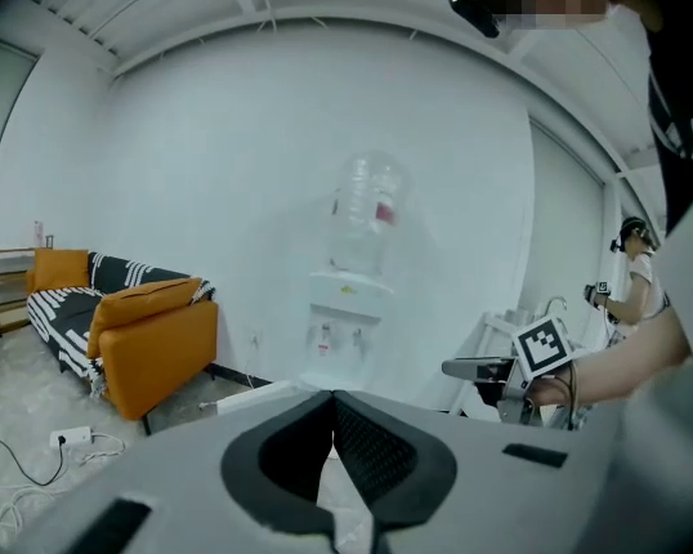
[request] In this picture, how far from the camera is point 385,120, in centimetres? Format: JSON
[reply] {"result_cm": 97.0}
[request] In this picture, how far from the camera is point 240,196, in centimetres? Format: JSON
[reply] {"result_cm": 98.1}
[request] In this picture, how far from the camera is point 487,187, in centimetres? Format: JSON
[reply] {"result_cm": 99.6}
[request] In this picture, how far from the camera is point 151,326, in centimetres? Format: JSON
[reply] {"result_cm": 53.8}
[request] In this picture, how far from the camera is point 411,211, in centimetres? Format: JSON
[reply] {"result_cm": 100.0}
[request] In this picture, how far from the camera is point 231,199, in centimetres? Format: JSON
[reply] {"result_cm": 98.1}
